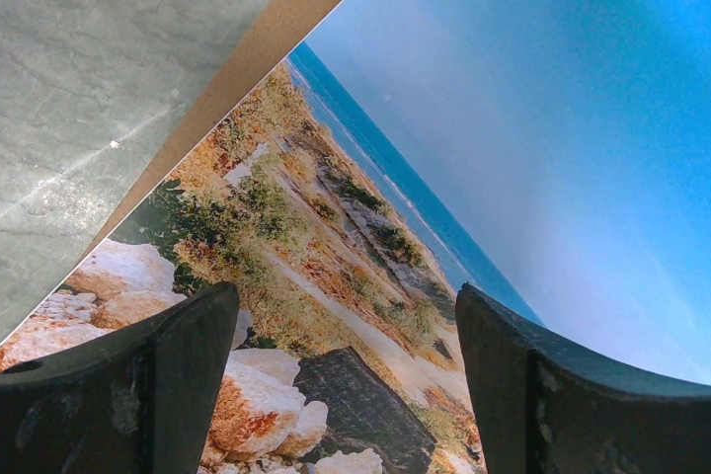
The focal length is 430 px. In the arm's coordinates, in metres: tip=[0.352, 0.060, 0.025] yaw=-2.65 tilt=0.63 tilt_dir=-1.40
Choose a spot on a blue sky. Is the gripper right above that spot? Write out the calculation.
Blue sky: pixel (576, 114)
Where the gripper would land: (338, 277)
Offset right in the picture ≈ 0.090 m
Offset up in the picture ≈ 0.060 m
Picture right, in the arm's axes = (cos(yaw), sin(yaw)) = (cos(-2.65), sin(-2.65)) = (-0.882, -0.472)
Picture up, in the arm's axes = (-sin(yaw), cos(yaw)) = (0.472, -0.882)
Move = offset right × picture right + offset up × picture up = 0.090 × (-0.882, -0.472) + 0.060 × (0.472, -0.882) = (-0.051, -0.095) m
New position = tip + move = (0.352, 0.060) + (-0.051, -0.095) = (0.301, -0.035) m
Length of the move = √((-0.051)² + (-0.095)²) = 0.108 m
Lined up (within 0.02 m)? 0.108 ≥ 0.02, so no
